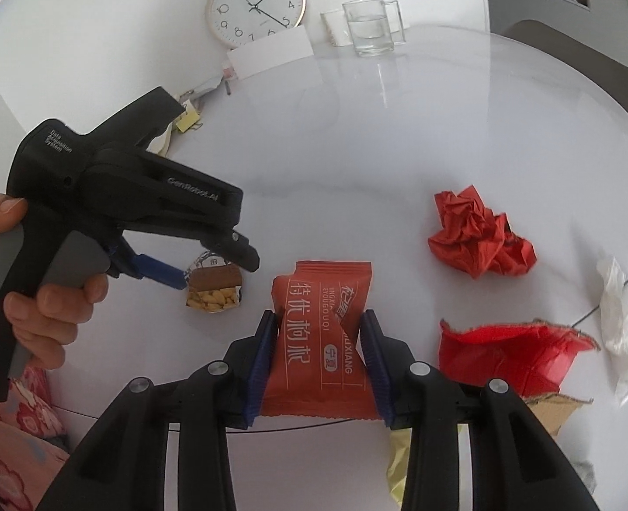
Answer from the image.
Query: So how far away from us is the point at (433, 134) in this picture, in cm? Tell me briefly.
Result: The point at (433, 134) has a depth from the camera of 24.6 cm.
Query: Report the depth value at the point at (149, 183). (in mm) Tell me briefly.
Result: From the lens, the point at (149, 183) is about 103 mm away.
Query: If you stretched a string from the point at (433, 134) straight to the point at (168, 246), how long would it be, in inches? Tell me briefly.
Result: As the crow flies, the point at (433, 134) to the point at (168, 246) is 12.5 in.
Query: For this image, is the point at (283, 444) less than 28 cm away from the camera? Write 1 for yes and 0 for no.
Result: 1
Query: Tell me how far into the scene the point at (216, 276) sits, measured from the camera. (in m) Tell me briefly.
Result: The distance from the camera to the point at (216, 276) is 0.206 m.
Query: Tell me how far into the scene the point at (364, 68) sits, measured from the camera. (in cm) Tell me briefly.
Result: The point at (364, 68) has a depth from the camera of 38.6 cm.
